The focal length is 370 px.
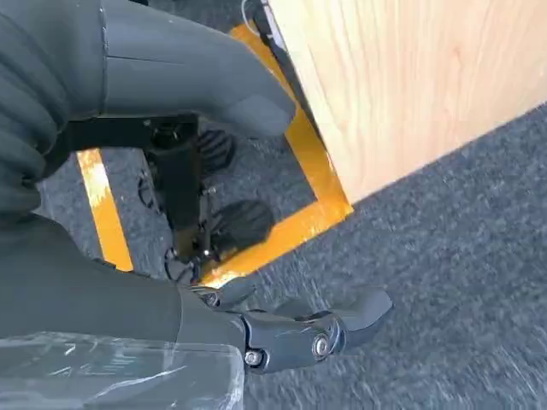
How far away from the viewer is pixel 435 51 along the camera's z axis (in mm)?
444

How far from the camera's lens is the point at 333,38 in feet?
1.192

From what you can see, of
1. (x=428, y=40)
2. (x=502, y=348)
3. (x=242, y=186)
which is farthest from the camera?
(x=242, y=186)

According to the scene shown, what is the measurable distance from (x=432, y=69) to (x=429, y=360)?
1.639 ft

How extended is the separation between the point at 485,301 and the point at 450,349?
0.360ft

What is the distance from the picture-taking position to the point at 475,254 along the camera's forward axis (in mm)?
685

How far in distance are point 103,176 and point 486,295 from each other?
0.987 meters

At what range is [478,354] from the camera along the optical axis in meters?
0.630

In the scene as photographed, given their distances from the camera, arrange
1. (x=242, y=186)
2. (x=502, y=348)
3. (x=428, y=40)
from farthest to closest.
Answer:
1. (x=242, y=186)
2. (x=502, y=348)
3. (x=428, y=40)

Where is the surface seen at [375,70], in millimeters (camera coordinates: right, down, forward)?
(121, -159, 431)

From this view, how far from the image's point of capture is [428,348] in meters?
0.658

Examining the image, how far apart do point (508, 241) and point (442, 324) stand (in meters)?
0.203

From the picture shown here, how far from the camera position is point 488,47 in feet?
1.582

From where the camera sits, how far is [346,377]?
682mm

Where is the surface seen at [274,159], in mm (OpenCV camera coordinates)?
(4, -108, 881)

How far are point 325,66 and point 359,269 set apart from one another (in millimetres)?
463

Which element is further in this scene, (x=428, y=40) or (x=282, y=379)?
(x=282, y=379)

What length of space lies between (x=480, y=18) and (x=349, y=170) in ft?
0.954

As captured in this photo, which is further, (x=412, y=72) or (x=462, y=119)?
(x=462, y=119)

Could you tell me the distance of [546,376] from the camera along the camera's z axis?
1.930ft

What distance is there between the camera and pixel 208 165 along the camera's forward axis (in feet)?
3.006

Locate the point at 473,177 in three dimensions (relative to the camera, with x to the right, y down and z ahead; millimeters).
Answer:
(410, -57, 731)
